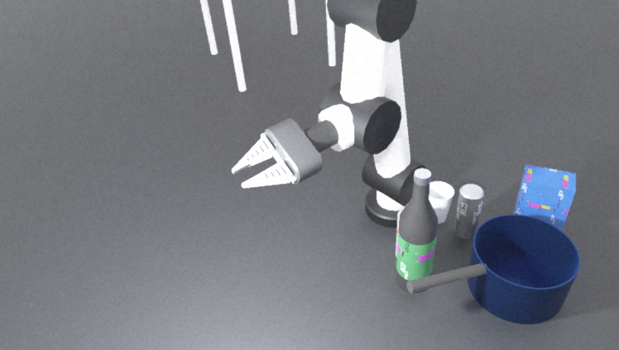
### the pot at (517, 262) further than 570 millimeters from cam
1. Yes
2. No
1

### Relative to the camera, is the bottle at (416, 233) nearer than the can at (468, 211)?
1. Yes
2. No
1

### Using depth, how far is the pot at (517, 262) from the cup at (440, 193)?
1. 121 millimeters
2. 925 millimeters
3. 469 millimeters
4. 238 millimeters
4

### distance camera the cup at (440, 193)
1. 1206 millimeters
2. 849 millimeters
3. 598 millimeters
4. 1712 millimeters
1

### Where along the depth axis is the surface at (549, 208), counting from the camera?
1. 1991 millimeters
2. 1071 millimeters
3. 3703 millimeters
2

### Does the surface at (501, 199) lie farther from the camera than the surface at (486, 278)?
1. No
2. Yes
2

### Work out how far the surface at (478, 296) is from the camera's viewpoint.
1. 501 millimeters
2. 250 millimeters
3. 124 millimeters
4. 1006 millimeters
4

